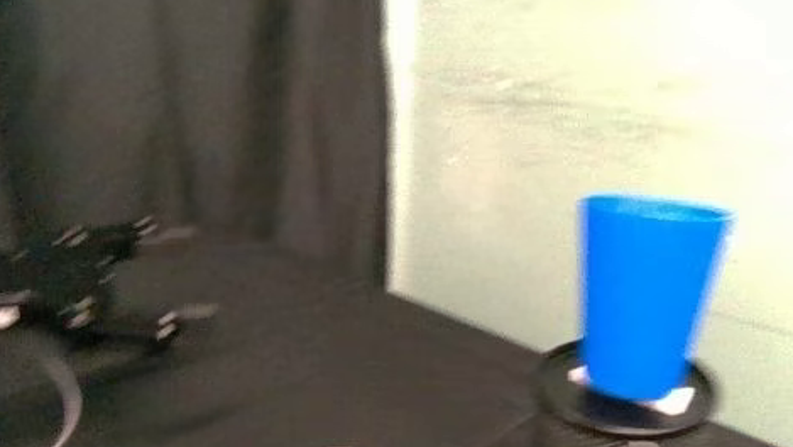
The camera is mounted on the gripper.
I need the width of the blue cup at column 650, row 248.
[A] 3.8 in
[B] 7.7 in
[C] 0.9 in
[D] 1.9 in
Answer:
D
